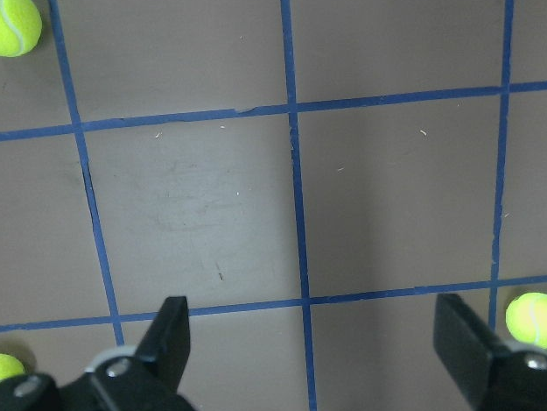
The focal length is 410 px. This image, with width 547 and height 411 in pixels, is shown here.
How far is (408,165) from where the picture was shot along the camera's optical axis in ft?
1.54

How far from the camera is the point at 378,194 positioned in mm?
478

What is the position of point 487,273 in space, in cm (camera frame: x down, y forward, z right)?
(8.6, 50.7, 26.9)

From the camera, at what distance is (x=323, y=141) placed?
0.46 metres

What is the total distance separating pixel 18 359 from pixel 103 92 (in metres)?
0.36

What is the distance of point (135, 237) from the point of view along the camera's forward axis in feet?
1.60

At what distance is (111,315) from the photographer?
51.4 cm

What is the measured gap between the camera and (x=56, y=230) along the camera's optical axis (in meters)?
0.48

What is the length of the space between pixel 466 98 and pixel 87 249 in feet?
1.54

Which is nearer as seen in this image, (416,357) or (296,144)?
(296,144)

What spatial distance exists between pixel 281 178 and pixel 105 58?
0.746 ft

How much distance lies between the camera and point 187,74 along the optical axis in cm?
44.0

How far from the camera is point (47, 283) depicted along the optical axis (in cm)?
50.1

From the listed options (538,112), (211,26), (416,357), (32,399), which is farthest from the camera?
(416,357)

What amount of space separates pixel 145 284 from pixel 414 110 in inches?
14.81

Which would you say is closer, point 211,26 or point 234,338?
point 211,26

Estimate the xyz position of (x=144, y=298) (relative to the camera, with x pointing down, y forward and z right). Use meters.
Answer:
(0.114, 0.508, -0.158)

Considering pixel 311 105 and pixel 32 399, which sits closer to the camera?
pixel 32 399

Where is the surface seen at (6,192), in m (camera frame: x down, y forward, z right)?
(-0.015, 0.471, -0.304)

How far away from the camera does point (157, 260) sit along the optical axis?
1.626ft

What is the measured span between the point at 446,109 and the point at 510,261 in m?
0.21

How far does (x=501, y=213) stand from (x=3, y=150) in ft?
1.90

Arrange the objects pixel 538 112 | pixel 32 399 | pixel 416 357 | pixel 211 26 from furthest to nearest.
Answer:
pixel 416 357, pixel 538 112, pixel 211 26, pixel 32 399
